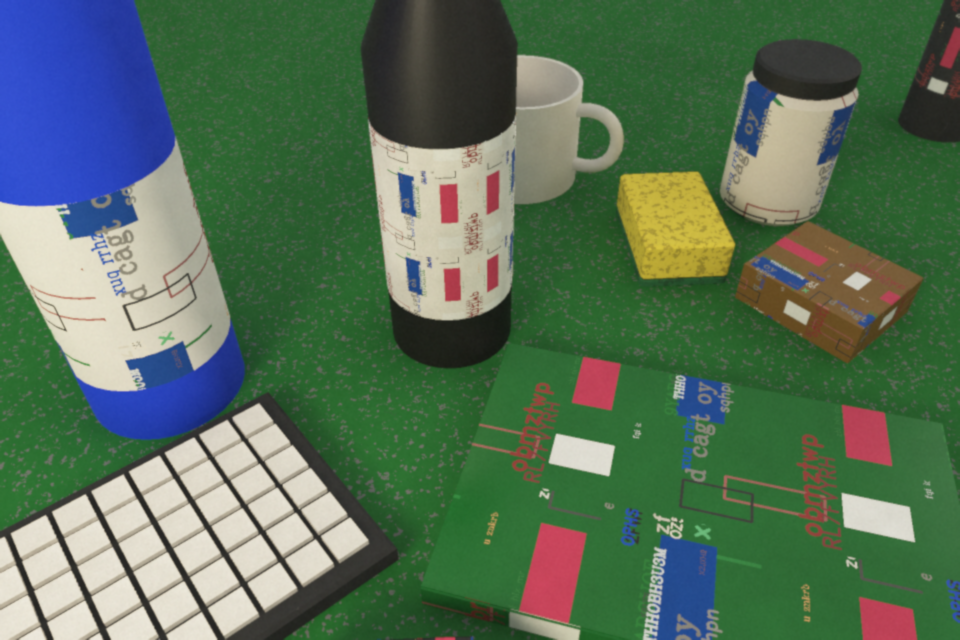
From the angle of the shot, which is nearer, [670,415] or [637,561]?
[637,561]

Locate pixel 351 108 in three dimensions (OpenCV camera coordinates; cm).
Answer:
(-12.0, -19.8, 72.3)

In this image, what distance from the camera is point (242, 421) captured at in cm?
41.8

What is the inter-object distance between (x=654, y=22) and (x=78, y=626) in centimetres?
80.4

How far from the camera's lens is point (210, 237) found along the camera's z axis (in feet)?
1.880

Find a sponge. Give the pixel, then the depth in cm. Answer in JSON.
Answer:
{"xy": [673, 230], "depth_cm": 51.6}

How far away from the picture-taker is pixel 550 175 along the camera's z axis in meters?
0.592

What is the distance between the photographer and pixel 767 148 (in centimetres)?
53.7

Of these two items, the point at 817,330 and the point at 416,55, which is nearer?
the point at 416,55

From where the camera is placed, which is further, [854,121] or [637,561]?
[854,121]

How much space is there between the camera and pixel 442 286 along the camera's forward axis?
427 millimetres

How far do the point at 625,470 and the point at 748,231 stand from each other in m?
0.260

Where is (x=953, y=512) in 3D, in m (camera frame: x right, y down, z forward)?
(0.230, 0.093, 0.374)

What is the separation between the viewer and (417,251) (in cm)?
41.4

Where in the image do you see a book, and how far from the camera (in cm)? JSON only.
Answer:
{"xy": [695, 512], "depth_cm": 37.5}

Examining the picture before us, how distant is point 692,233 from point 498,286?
0.502ft

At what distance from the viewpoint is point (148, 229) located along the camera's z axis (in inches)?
14.01

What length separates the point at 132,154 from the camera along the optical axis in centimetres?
33.4

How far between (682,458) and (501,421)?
0.317ft
